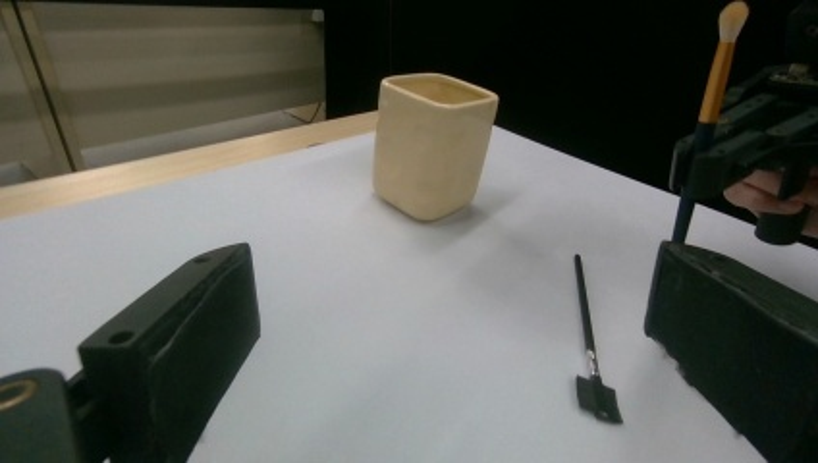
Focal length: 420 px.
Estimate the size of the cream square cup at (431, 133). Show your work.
Actual size ≈ 14.0 cm
Edge pixels: (414, 219), (443, 75)
Size in pixels = √((443 - 414)² + (219 - 75)²) = 147 px
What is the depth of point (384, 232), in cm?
36.0
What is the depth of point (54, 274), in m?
0.267
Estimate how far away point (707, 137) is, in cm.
19.7
